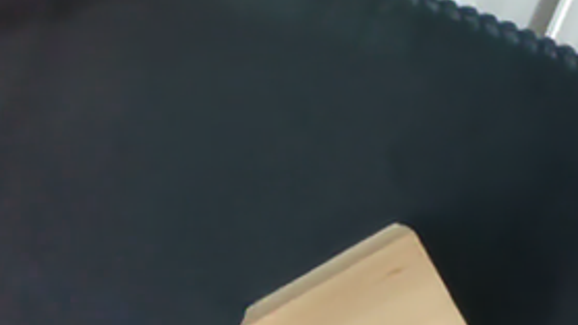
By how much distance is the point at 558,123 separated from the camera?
33.6 centimetres

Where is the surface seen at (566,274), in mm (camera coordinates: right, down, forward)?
(101, 41, 335)

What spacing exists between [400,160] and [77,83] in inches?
4.65

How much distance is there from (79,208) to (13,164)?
0.090ft

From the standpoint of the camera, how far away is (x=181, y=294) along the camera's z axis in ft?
1.11

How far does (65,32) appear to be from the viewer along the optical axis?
0.34 m

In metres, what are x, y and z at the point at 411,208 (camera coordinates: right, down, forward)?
(0.044, 0.017, 0.337)

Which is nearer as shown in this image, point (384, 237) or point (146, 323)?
point (384, 237)

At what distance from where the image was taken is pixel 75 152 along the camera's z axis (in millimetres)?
340

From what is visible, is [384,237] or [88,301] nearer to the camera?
[384,237]

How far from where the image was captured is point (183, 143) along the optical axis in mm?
339

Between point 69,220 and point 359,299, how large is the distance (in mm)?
116

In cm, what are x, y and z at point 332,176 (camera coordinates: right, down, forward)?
(1.6, 0.5, 33.8)

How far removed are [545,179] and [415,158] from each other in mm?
49

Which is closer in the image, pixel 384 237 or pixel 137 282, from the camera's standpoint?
pixel 384 237

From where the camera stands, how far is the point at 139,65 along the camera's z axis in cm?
34.0

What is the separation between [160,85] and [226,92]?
0.077 ft

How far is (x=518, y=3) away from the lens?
1.118 feet

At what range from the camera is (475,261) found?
336mm

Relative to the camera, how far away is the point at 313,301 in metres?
0.28

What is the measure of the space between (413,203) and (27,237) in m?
0.14
